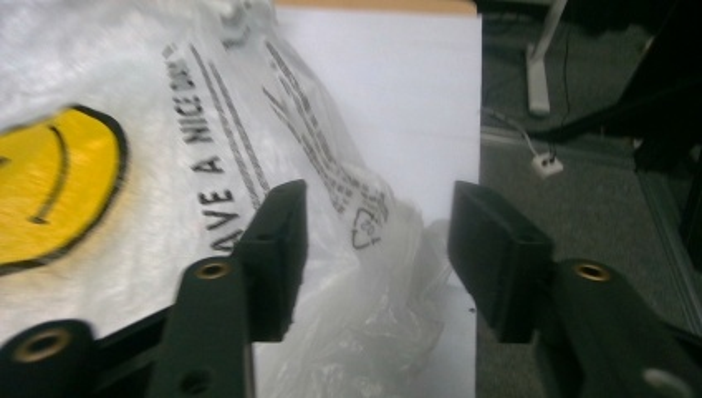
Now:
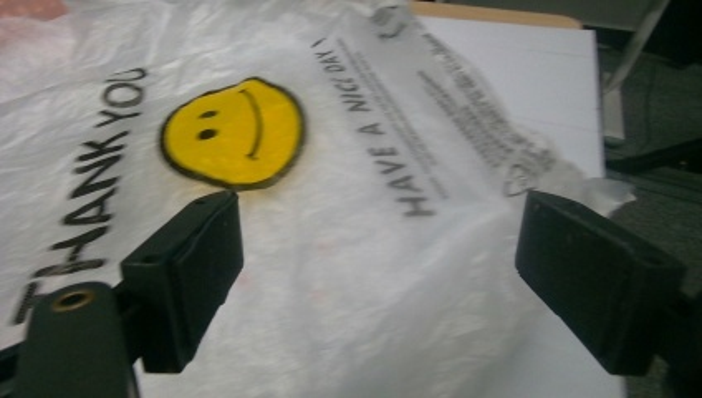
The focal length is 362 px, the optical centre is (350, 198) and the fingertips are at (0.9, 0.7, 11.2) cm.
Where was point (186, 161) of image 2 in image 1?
out of view
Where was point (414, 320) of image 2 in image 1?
out of view
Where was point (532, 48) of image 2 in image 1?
[414, 44]
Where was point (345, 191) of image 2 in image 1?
[156, 259]
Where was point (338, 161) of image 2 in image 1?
[157, 215]
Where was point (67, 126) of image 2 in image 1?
out of view
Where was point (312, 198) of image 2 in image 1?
[111, 272]
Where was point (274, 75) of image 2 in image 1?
[101, 99]
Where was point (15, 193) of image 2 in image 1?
out of view
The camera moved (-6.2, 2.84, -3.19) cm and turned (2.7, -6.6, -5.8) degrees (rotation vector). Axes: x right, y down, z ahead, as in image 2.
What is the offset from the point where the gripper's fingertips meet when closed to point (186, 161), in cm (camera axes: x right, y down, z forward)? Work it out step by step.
Same point in image 1: out of view, so can't triangulate
Estimated depth ≈ 20.9 cm
Right of the camera = (x - centre x) · depth / focal length = (186 - 350) · 20.9 / 362 = -9.5 cm
Down from the camera = (y - centre y) · depth / focal length = (161 - 198) · 20.9 / 362 = -2.1 cm
From the fingertips = (right, down, depth) - fingertips = (-9.5, -2.1, 20.9) - (0.9, 0.7, 11.2) = (-10.4, -2.8, 9.7) cm
Would the fingertips close on that exact spot? no
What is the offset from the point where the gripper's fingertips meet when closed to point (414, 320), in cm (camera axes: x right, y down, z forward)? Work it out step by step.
Same point in image 1: out of view, so can't triangulate
Estimated depth ≈ 14.3 cm
Right of the camera = (x - centre x) · depth / focal length = (414 - 350) · 14.3 / 362 = 2.5 cm
Down from the camera = (y - centre y) · depth / focal length = (320 - 198) · 14.3 / 362 = 4.8 cm
From the fingertips = (right, down, depth) - fingertips = (2.5, 4.8, 14.3) - (0.9, 0.7, 11.2) = (1.6, 4.1, 3.1) cm
Would the fingertips close on that exact spot? no
